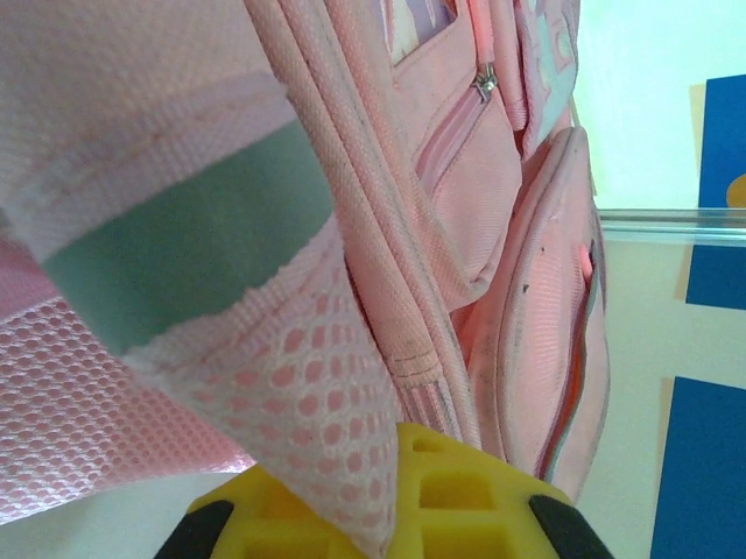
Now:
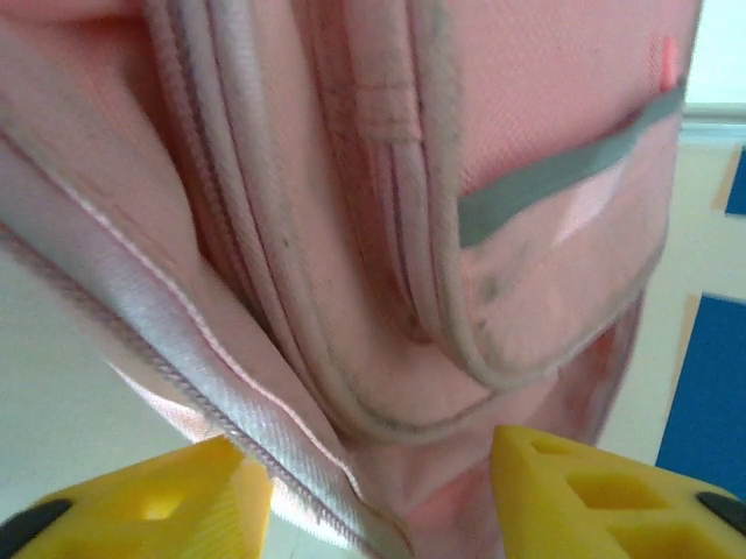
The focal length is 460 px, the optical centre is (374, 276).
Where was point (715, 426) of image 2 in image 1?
[704, 506]
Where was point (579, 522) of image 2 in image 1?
on the gripper
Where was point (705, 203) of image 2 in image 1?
[668, 293]
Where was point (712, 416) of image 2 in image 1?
[700, 496]
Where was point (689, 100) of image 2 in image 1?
[640, 207]
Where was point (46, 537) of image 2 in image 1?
on the gripper
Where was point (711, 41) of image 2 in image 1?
[646, 164]
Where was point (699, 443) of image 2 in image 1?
[692, 524]
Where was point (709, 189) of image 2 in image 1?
[669, 280]
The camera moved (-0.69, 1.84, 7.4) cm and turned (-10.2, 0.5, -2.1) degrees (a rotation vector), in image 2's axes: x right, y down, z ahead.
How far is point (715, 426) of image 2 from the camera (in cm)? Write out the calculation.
In image 1: (704, 506)
Lens distortion: small
Without the rotation = (704, 506) rotated by (10.2, -0.5, 2.1) degrees = (669, 421)
Disparity in x = 669 - 715 = -46 px
Pixels from centre = 669 - 374 = 295 px
Depth = (focal length * move right - pixels from centre * move ahead) / disparity = (460 * (-0.69) - 295 * 7.4) / (-46) = (-317.4 - 2183) / (-46) = -2500.4 / (-46) = 54.4 cm
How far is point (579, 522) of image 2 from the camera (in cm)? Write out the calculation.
In image 1: it moves with the camera, so can't triangulate
Estimated depth ~ 5.8 cm
